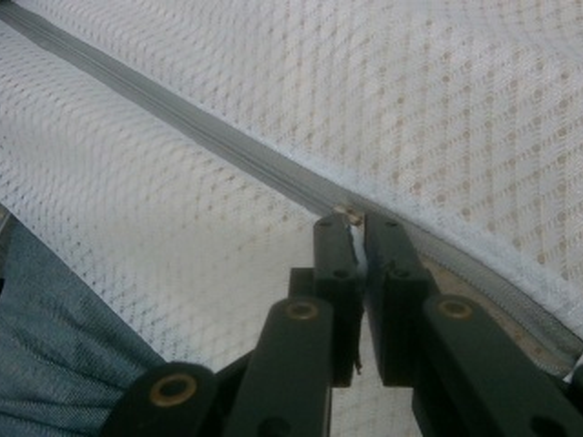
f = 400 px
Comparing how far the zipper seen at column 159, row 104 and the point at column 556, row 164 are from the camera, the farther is the zipper seen at column 159, row 104.
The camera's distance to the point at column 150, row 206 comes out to 7.3 inches.
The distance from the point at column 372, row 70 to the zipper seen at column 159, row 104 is 4.3 inches.
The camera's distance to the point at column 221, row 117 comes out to 7.2 inches.
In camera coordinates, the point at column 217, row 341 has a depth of 6.6 inches.
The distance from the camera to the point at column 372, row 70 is 6.0 inches.
